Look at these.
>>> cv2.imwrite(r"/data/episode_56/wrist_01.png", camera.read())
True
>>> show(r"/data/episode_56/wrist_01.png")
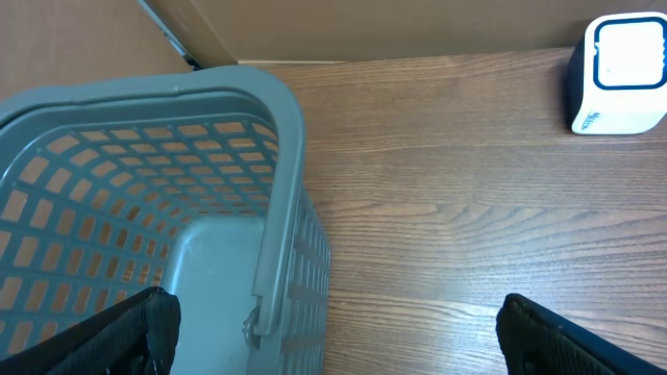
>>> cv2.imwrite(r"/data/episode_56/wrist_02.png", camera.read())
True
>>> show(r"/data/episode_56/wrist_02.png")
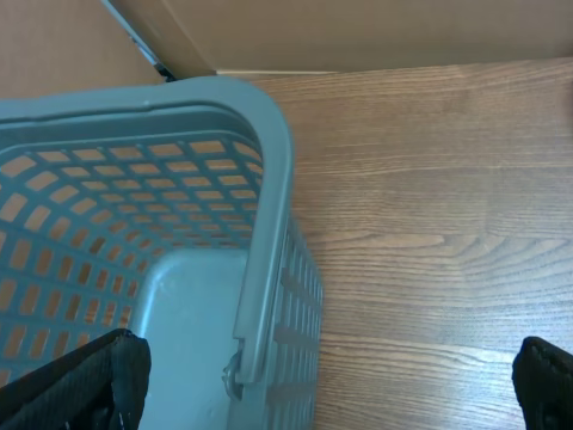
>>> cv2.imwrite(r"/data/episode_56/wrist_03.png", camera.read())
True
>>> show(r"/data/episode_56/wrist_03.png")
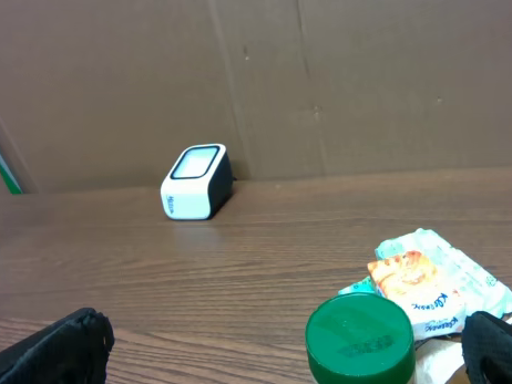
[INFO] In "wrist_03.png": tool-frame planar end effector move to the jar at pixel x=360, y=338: right by 4.0 cm, down by 9.3 cm
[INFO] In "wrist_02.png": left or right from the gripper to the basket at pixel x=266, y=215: left
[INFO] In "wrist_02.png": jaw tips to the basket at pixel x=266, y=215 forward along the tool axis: 10.5 cm
